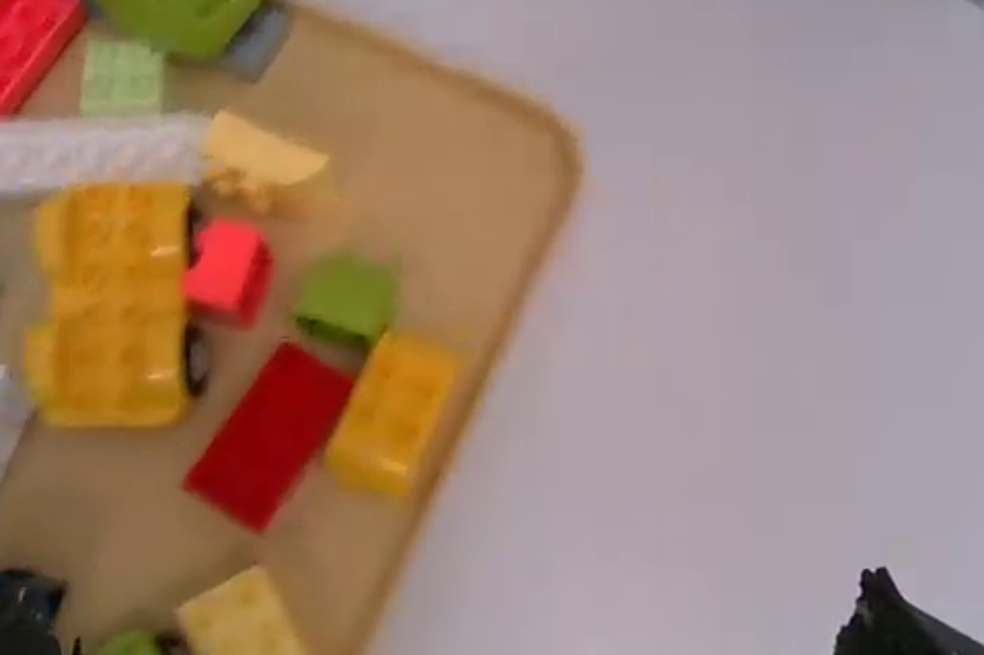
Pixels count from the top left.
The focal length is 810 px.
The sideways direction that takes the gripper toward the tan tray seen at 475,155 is right.
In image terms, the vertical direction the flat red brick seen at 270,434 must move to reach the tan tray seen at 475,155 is up.
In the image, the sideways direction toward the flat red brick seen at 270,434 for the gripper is left.
